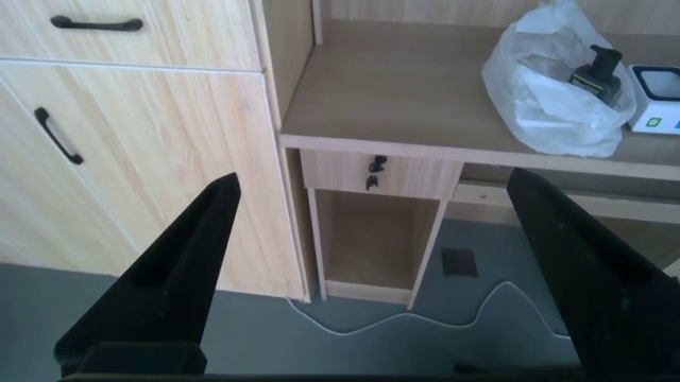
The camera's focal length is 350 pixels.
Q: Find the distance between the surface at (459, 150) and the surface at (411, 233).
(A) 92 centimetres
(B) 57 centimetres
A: B
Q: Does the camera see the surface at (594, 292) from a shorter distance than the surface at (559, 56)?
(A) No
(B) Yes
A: B
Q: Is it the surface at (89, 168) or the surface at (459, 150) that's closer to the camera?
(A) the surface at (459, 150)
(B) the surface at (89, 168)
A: A
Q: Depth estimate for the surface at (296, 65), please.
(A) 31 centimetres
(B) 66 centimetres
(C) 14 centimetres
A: B
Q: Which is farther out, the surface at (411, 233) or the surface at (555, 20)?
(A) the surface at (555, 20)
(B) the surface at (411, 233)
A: B
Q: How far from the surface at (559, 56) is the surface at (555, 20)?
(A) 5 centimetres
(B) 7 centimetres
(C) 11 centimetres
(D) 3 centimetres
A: B
